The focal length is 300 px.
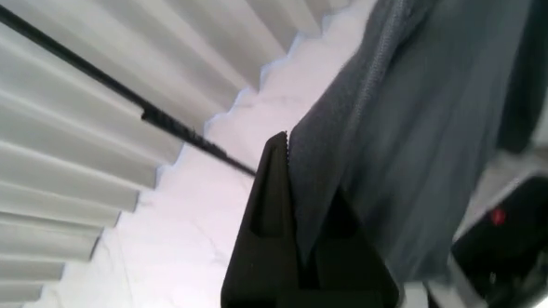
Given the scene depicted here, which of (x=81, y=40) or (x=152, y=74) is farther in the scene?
(x=152, y=74)

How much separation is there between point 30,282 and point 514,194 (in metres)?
2.241

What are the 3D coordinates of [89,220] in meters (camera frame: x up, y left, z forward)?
(-0.350, 0.976, 1.569)

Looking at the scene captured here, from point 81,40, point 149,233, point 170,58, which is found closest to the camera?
point 81,40

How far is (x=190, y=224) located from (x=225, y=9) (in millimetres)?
981

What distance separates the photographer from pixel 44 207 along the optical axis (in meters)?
1.368

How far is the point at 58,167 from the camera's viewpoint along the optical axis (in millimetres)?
1286

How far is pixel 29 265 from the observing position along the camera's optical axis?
63.90 inches

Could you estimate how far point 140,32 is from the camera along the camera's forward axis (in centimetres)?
111.2

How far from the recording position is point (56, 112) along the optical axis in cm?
114.2

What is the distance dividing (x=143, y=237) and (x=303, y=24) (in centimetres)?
133.7

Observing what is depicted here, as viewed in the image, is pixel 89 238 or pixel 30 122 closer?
pixel 30 122

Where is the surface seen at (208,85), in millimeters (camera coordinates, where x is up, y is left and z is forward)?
(329, 311, 1436)

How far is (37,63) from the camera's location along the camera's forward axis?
1.006 metres

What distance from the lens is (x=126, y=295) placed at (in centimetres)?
147.4

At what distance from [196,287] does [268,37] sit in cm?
116.8

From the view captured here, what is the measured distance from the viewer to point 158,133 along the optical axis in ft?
4.867

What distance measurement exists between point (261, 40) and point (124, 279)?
137.5cm

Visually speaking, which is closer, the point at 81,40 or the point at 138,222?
the point at 81,40

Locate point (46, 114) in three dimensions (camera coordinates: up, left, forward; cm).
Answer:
(15.1, 88.2, 113.3)

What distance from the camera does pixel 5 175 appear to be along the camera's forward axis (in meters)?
1.165

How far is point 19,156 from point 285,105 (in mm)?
1126

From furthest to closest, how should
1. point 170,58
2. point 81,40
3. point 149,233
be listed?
point 149,233
point 170,58
point 81,40
